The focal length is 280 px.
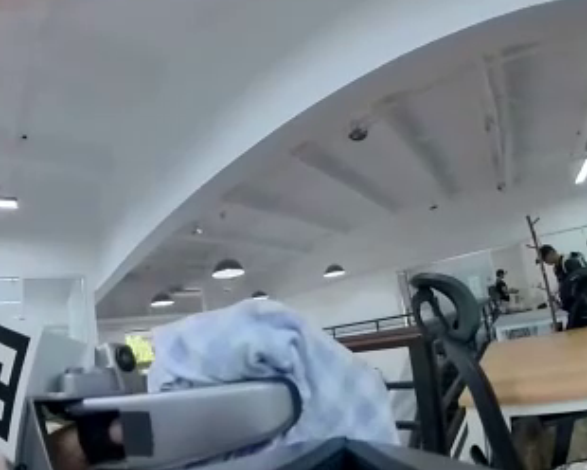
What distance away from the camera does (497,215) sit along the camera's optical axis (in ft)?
15.996

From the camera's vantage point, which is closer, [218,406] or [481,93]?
[218,406]

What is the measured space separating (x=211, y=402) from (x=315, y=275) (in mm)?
6634

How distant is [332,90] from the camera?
4.467 feet

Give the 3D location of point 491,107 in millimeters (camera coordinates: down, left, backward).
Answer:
(-1683, -2267, -2946)

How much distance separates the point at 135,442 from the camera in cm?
10.6

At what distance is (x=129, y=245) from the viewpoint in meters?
2.988

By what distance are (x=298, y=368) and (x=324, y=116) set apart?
1.534 meters

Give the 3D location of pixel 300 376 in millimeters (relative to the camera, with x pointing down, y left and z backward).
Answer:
(70, -1, -133)

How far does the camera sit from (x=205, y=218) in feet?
15.905

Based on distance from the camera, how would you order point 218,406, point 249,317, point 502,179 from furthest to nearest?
point 502,179 > point 249,317 > point 218,406

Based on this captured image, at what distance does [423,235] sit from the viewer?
5.576 m

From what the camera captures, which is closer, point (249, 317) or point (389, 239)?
point (249, 317)

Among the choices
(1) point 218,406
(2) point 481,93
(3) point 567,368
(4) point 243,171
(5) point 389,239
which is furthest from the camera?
(5) point 389,239

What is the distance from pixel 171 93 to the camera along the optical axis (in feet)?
8.706

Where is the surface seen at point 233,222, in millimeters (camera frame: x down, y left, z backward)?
(-227, 1044, -5194)

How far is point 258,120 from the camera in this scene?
1.723 m

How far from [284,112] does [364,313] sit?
515.0 centimetres

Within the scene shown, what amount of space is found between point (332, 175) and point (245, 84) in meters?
2.716

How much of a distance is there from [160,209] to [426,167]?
4.072 m

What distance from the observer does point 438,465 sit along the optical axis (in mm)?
65

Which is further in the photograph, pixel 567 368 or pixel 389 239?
pixel 389 239

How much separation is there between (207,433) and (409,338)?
1.021 m
